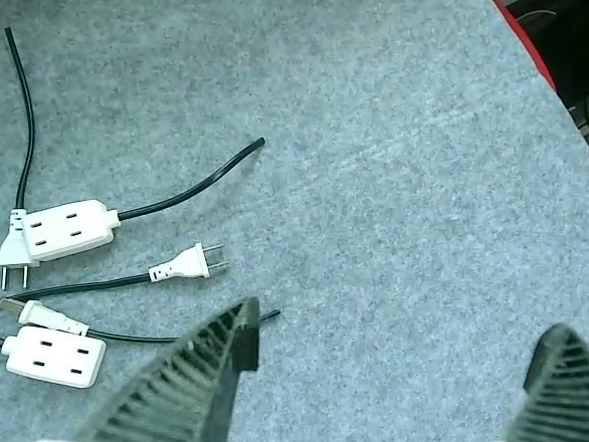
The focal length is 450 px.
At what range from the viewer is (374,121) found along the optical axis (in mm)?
372

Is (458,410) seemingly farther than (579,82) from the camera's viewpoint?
No

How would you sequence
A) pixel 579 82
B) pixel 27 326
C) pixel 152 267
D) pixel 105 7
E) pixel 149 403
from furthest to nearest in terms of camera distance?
pixel 579 82 → pixel 105 7 → pixel 152 267 → pixel 27 326 → pixel 149 403

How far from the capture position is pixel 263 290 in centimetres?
32.6

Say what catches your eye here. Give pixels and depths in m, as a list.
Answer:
- loose plug [188, 263]: 0.309 m

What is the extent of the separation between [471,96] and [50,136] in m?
0.34

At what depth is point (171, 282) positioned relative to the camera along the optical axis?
31.7cm

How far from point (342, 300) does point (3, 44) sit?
312mm

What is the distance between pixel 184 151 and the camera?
0.34 metres

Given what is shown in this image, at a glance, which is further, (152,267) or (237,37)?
(237,37)

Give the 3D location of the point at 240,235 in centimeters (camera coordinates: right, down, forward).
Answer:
(-3.9, 1.1, 33.2)

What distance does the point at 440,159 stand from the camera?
0.37 metres

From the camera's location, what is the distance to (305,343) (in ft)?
1.06

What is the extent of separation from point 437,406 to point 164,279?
21.7 cm

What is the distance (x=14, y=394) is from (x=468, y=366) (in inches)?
12.30

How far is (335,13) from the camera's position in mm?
387

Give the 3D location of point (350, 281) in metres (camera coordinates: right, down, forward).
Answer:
(0.042, 0.046, 0.339)

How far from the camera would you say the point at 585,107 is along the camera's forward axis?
121.9 centimetres
